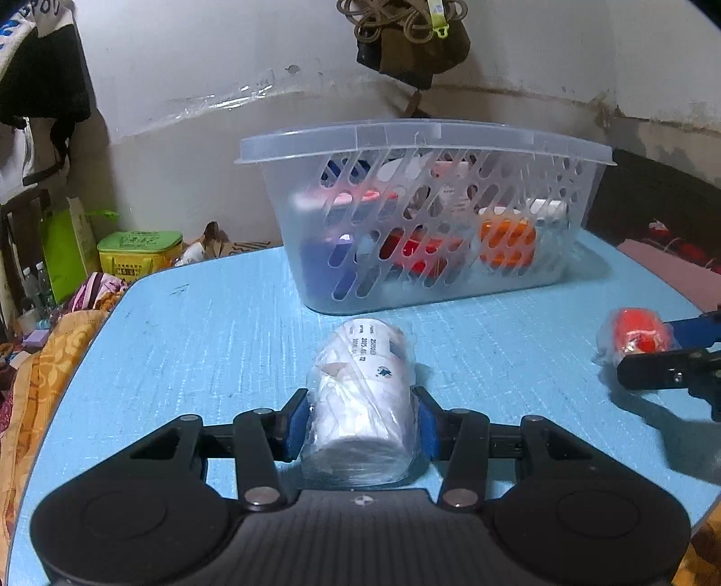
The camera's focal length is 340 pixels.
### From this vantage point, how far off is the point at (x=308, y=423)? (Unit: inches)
Approximately 4.9 in.

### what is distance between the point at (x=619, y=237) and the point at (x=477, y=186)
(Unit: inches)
Straight line: 44.3 in.

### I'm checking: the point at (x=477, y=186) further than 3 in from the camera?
yes

